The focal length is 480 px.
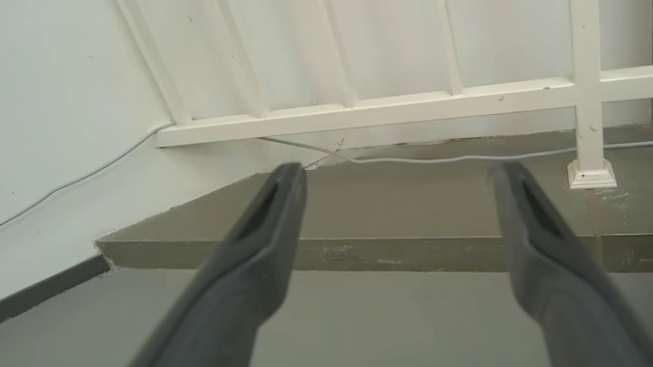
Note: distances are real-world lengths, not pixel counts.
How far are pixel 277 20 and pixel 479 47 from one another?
44.1 centimetres

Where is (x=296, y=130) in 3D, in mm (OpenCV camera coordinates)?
(-54, -98, 891)

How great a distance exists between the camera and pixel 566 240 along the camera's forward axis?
80 millimetres

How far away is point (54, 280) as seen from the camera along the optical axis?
3.517 ft

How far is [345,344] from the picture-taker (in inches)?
28.32

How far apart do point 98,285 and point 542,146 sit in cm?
94.7

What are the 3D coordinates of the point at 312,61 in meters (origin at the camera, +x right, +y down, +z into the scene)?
(-0.030, -0.278, 1.068)

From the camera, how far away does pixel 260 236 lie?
0.089m

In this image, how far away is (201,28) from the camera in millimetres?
966

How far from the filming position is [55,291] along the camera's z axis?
1082 mm

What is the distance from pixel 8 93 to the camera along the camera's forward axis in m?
0.901

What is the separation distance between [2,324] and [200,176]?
1.577 feet

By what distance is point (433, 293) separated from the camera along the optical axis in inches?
29.11

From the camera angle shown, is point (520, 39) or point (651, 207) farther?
point (520, 39)

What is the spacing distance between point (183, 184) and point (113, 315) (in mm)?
290

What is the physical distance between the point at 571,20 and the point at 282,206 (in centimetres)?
66.6

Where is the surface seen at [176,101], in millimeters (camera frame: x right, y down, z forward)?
(-293, -162, 962)

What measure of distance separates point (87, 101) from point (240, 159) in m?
0.328

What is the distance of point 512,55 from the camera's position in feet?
2.944

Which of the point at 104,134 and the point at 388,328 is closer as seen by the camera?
the point at 388,328

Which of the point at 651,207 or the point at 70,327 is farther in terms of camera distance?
the point at 70,327
